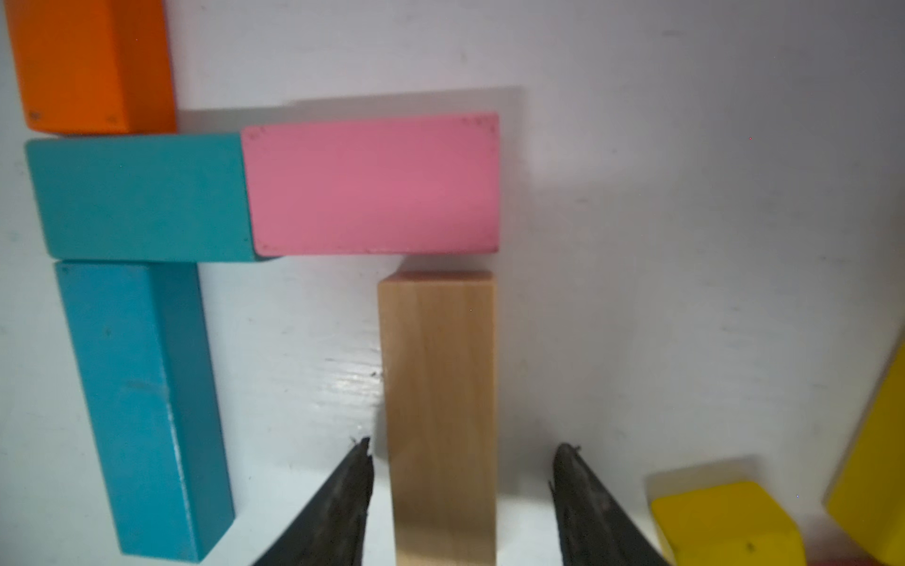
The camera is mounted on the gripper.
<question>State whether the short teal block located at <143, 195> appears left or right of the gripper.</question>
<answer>left</answer>
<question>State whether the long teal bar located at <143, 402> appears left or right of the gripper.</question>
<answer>left</answer>
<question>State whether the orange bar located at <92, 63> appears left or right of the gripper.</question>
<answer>left</answer>
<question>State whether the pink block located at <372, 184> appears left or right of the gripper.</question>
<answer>left</answer>
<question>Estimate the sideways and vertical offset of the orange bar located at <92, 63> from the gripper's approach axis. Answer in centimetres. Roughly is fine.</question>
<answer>9 cm left; 10 cm up</answer>
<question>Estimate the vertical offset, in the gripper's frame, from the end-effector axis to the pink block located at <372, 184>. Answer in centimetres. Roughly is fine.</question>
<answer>7 cm up</answer>
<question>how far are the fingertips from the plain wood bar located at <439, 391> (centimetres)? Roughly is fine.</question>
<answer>3 cm</answer>
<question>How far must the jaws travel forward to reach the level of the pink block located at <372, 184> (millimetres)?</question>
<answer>12 mm</answer>
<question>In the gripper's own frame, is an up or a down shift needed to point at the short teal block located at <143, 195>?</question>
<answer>up</answer>
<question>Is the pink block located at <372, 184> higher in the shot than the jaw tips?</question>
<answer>yes</answer>
